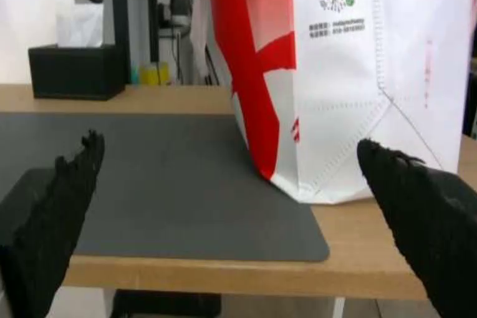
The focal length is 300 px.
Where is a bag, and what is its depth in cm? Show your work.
Location: (342, 46)
Edge pixels: (224, 62), (469, 62)
Size in pixels = 469 - 224 = 245 px
Physical size ≈ 27.3 cm
Distance = focal length × physical size / size in pixels = 300 × 27.3 / 245 = 33.4 cm
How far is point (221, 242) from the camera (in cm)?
29.9
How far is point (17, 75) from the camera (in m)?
0.913
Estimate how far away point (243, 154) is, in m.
0.467
